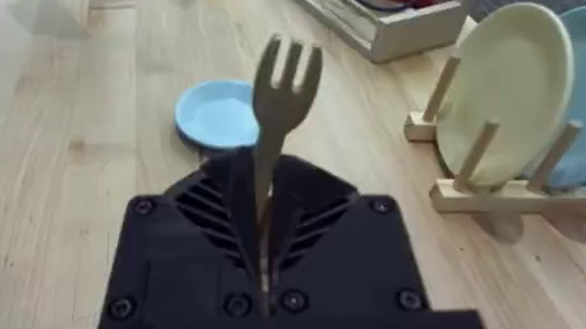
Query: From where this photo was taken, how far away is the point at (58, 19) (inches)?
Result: ~16.8 inches
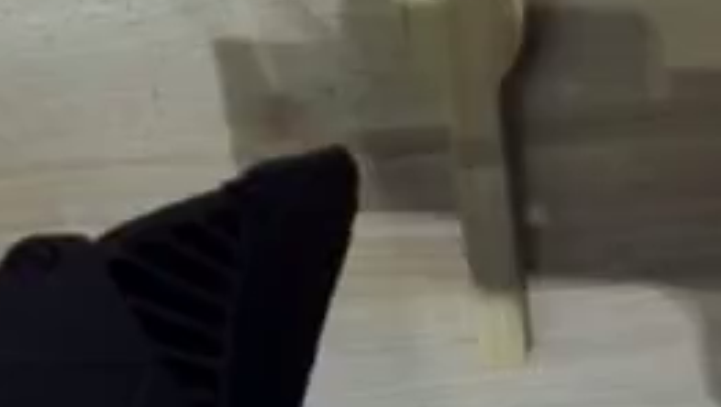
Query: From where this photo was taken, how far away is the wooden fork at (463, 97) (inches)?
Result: ~8.0 inches
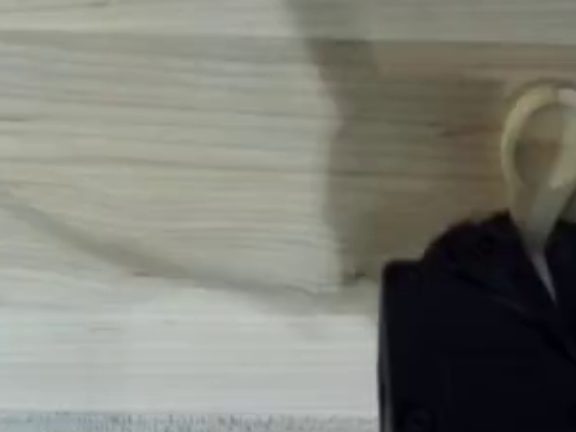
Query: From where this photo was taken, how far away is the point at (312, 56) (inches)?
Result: ~7.1 inches
